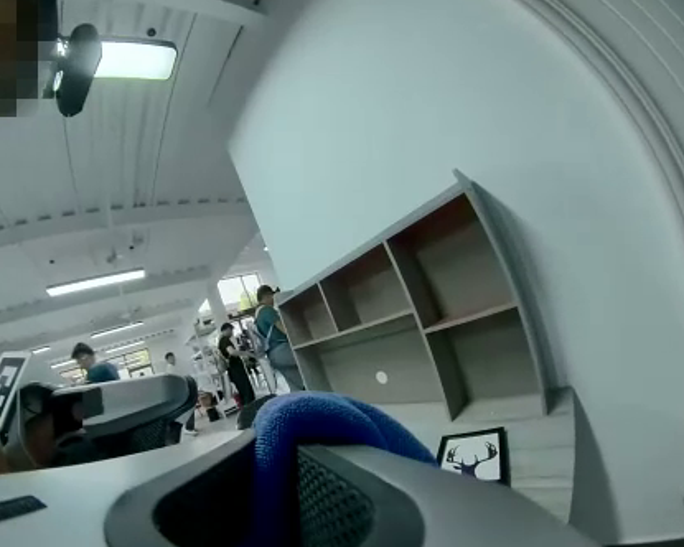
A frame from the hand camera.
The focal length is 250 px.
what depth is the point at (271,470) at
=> Approximately 7.4 cm.
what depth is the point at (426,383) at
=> Approximately 84.1 cm.
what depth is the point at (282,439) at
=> Approximately 8.2 cm.
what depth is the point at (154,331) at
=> Approximately 342.0 cm.
